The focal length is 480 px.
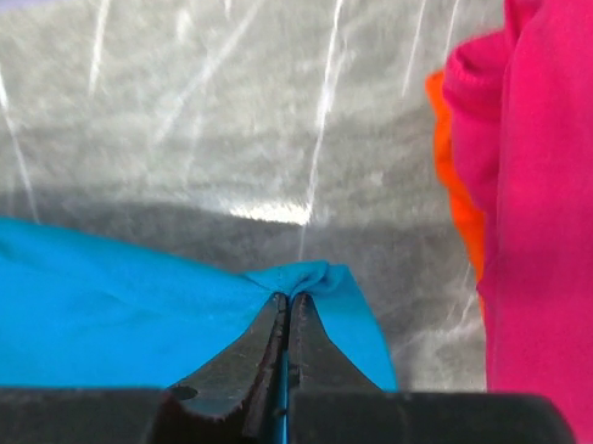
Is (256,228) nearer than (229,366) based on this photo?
No

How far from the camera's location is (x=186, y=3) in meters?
0.286

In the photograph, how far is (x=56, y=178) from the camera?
31.2cm

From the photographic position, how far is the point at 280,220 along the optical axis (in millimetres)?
280

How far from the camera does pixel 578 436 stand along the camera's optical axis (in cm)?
19.5

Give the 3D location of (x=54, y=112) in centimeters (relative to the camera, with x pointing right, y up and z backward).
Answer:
(-15.4, 7.0, -31.0)

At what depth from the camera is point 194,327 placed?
25.4 centimetres

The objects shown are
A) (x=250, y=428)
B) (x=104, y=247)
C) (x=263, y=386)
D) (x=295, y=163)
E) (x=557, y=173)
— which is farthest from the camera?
(x=295, y=163)

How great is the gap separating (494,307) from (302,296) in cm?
10.5

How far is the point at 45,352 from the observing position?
276mm

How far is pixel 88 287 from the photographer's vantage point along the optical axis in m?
0.260

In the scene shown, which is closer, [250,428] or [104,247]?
[250,428]

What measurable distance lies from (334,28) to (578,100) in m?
0.137

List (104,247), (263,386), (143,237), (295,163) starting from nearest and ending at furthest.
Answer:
1. (263,386)
2. (104,247)
3. (295,163)
4. (143,237)

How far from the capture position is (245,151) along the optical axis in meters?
0.282

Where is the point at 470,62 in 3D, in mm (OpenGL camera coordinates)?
(75, 68, -206)

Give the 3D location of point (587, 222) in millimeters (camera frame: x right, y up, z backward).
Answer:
(112, 0, -181)

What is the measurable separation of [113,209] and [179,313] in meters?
0.093

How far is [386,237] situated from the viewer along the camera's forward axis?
266 millimetres

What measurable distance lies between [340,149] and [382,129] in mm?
26

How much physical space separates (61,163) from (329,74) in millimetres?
180

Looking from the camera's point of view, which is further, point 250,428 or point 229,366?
point 229,366

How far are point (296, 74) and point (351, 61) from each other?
31mm
